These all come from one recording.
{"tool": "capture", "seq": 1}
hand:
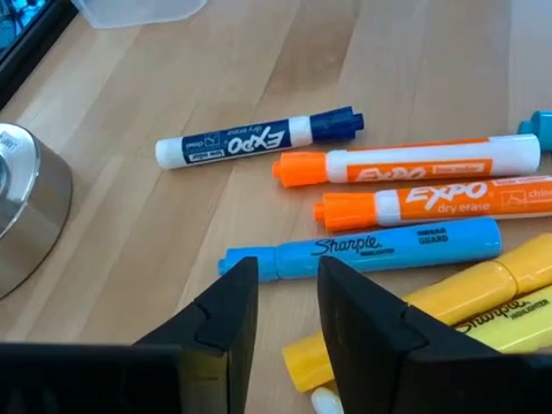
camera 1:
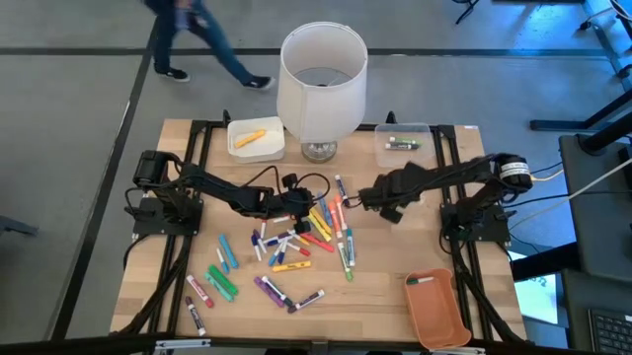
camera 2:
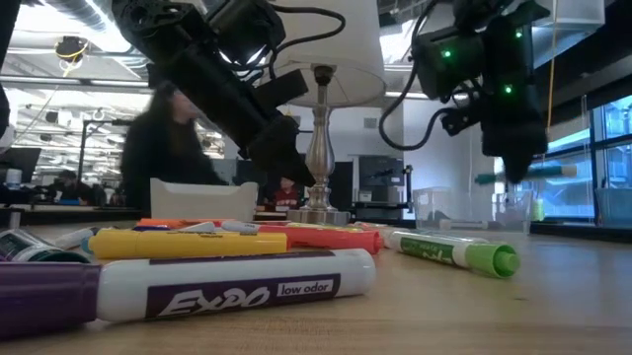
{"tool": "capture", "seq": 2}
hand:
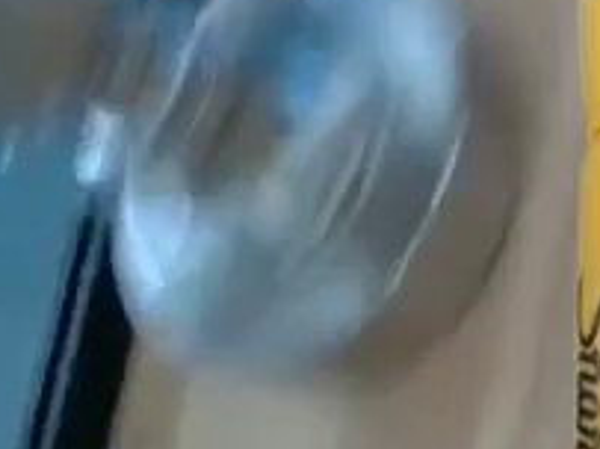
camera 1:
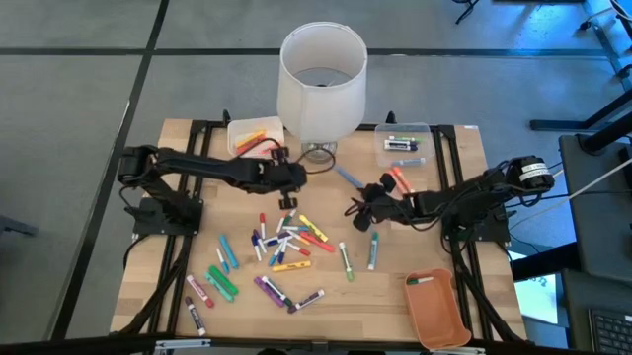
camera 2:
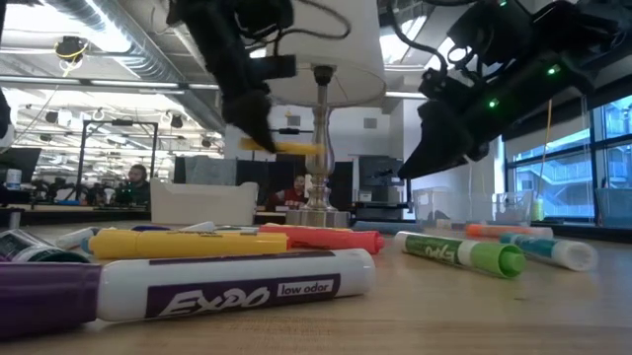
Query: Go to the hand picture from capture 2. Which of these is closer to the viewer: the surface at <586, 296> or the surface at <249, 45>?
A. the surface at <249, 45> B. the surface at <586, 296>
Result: B
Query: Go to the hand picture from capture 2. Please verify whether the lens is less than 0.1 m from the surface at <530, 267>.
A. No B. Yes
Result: A
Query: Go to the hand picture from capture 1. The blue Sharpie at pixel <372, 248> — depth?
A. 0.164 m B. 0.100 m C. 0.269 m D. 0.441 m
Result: A
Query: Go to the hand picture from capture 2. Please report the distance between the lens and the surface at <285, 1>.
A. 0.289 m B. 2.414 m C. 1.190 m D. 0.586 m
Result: A
